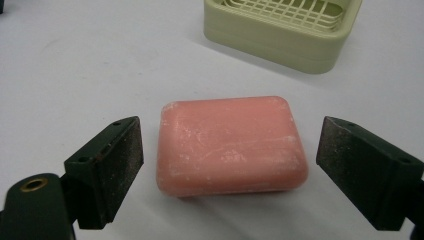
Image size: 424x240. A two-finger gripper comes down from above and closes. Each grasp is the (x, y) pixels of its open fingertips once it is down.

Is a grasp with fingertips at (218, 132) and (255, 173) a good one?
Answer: No

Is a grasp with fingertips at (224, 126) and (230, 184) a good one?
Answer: No

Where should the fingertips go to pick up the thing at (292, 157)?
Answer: [[220, 97], [232, 234]]

